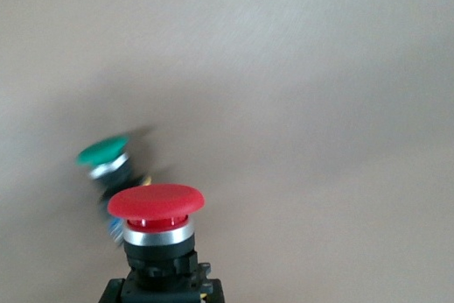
Prompt: If you spun the picture half a turn, which of the red button at pixel x=160, y=207 or the green-capped button at pixel x=103, y=151 would sit lower in the frame?
Response: the green-capped button

Prompt: Cutting a taut straight cable from the camera to each object, which object, the green-capped button at pixel x=103, y=151 or the red button at pixel x=160, y=207, gets the longer cable?
Response: the green-capped button

Prompt: To protect a centred gripper from the green-capped button at pixel x=103, y=151, on which side should a bumper pad go, left or right?
Response: left

Prompt: In a camera coordinate system whose z axis points into the scene, would the green-capped button at pixel x=103, y=151 sit at a lower z than the red button at pixel x=160, y=207?
Response: no

